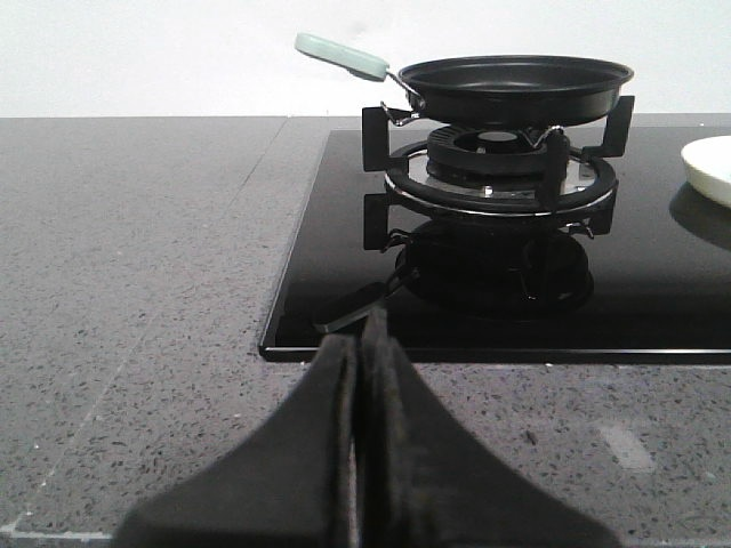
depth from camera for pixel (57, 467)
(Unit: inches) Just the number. 7.7
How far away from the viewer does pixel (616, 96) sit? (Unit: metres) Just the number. 0.379
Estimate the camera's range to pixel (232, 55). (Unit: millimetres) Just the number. 677
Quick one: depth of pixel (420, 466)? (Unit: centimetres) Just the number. 6.9
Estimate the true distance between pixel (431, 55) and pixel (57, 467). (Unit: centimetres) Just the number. 60.1
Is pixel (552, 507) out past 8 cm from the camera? no
